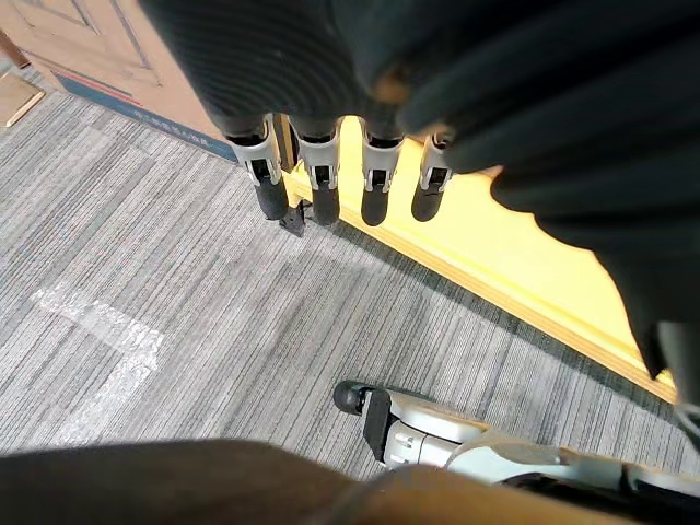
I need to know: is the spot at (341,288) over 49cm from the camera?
Yes
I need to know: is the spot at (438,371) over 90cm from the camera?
No
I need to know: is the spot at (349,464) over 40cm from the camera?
Yes
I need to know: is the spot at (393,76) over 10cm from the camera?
No
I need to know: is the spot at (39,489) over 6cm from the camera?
Yes
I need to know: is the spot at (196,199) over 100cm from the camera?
No
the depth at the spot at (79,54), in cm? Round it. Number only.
59
